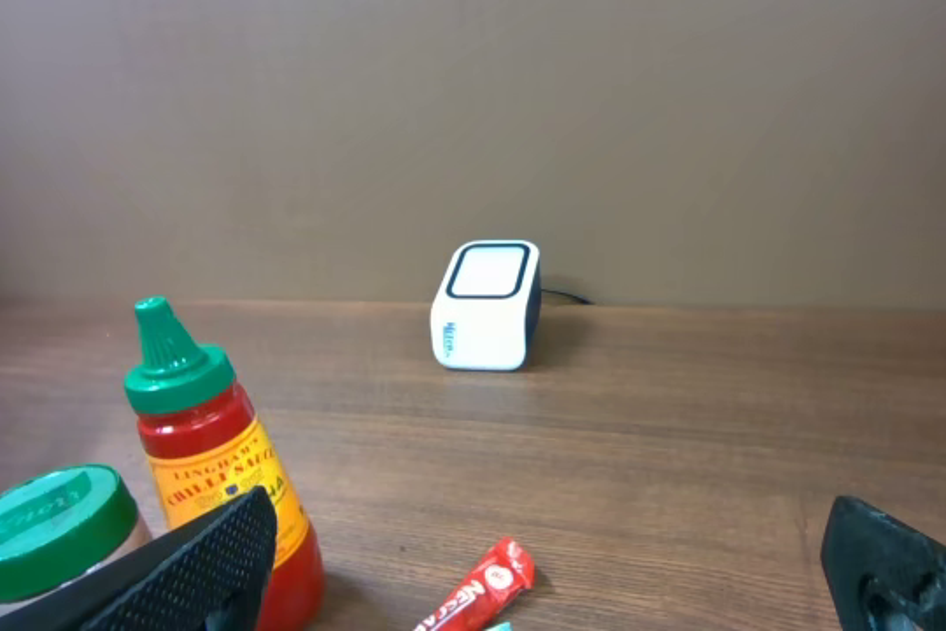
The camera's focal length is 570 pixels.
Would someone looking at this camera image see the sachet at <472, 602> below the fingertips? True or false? True.
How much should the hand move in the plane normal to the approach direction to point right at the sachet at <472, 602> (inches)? 1.6 in to the left and 7.0 in down.
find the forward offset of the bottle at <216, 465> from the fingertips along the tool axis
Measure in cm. 12.2 cm.
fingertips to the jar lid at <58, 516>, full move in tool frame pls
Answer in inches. 9.1 in to the left, 4.9 in down and 5.0 in forward.
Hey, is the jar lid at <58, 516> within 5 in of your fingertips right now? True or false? False.
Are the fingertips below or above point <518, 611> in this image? Above.
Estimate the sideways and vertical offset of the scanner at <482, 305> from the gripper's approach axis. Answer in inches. 2.5 in to the left and 5.3 in down.
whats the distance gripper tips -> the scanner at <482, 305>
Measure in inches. 16.7 in.
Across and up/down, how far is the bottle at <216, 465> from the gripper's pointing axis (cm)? 14.5 cm to the left and 8.9 cm down.
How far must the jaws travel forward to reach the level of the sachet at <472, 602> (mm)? 127 mm.
